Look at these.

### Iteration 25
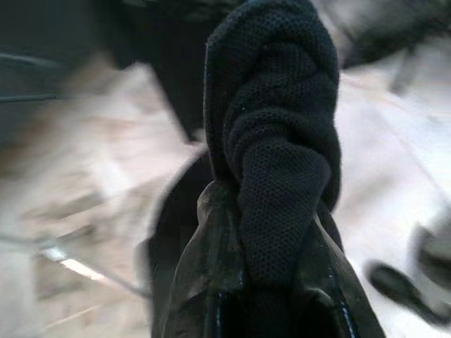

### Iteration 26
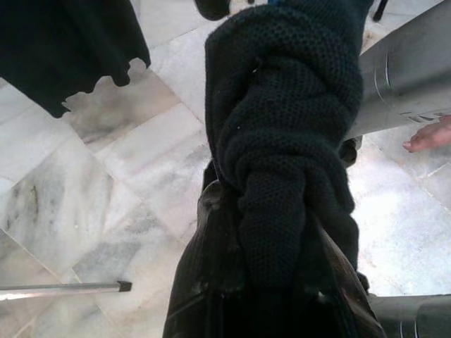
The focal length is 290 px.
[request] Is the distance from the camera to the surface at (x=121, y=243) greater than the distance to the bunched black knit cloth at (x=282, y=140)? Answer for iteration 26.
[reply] Yes
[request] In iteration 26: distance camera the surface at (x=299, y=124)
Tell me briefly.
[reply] Looks like 6.4 cm.

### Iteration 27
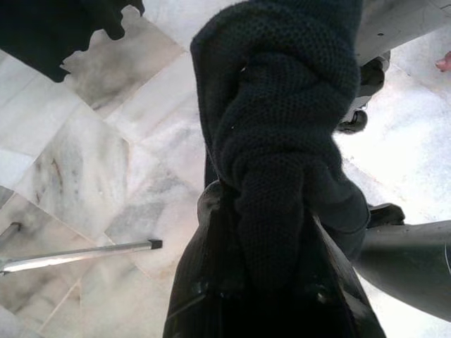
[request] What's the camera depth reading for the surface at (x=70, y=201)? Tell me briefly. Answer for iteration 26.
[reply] Somewhere near 85.9 cm.

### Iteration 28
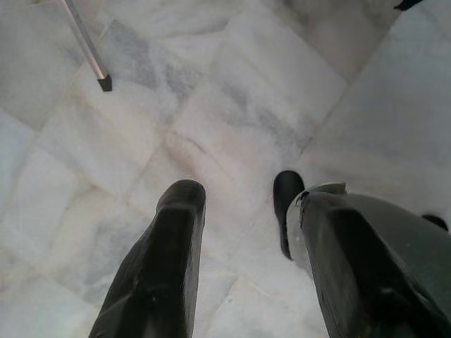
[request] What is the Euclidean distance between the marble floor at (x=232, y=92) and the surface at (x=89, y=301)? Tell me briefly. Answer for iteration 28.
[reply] Around 59.9 cm.
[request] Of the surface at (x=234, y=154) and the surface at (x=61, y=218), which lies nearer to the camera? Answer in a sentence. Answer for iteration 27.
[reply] The closer one is the surface at (x=234, y=154).
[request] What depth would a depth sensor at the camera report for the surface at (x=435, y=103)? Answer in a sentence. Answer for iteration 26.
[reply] I'd estimate 26.7 cm.
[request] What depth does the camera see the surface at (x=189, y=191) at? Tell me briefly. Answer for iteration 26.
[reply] Maybe 82.8 cm.
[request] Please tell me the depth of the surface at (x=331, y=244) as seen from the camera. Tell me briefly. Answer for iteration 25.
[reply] Depth: 6.3 cm.
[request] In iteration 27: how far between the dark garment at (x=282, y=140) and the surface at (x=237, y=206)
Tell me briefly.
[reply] About 1.7 cm, straight-line.
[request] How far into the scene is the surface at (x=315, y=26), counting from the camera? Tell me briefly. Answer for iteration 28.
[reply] Maybe 64.1 cm.
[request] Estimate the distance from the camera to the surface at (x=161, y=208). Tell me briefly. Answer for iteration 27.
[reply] About 81.7 cm from the camera.
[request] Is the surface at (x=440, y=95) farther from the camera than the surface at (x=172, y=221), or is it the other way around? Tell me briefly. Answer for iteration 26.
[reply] the surface at (x=172, y=221)
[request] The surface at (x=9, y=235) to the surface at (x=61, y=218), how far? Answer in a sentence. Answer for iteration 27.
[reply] That's roughly 18.7 cm.
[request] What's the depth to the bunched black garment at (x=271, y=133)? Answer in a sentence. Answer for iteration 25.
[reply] The bunched black garment at (x=271, y=133) sits about 6.9 cm away.
